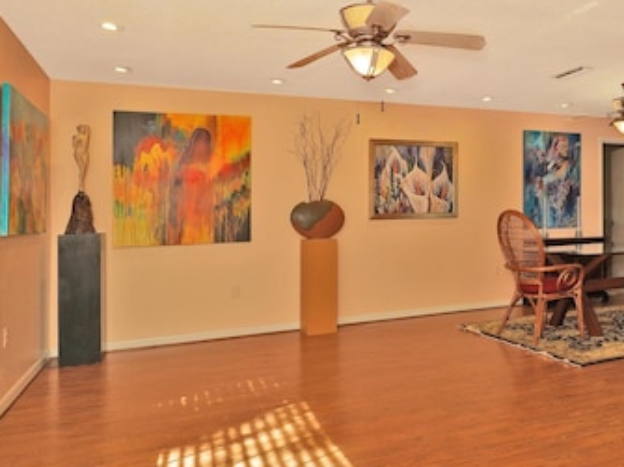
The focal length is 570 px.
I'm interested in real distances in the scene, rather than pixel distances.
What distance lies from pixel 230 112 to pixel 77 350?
2.43 metres

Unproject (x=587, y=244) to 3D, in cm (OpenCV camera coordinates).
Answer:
(312, 13, 597)

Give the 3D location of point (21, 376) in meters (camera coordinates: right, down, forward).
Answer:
(-1.87, 0.95, 4.21)

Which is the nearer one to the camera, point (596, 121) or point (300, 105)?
point (300, 105)

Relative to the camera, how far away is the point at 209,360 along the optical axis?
190 inches

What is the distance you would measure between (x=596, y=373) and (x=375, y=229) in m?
2.95

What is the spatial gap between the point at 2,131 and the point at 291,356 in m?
2.52

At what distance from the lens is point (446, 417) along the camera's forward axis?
3.08 meters

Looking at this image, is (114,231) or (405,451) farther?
(114,231)

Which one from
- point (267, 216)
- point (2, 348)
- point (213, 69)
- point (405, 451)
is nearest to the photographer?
point (405, 451)

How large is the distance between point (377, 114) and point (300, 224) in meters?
1.51

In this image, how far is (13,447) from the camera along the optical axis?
3168 millimetres

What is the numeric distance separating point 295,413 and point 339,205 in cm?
291

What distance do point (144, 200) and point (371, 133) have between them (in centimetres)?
232

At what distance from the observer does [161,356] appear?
5081 millimetres

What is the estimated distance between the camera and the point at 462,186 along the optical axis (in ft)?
20.9

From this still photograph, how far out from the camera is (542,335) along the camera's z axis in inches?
186

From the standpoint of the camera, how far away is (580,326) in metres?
4.66

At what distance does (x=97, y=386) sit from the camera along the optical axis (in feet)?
14.0

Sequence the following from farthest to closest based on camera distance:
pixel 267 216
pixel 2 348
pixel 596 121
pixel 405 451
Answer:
pixel 596 121, pixel 267 216, pixel 2 348, pixel 405 451

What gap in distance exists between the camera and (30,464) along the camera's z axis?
293 cm

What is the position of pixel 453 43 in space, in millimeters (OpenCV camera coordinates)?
(736, -988, 2842)

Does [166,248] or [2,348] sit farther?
[166,248]
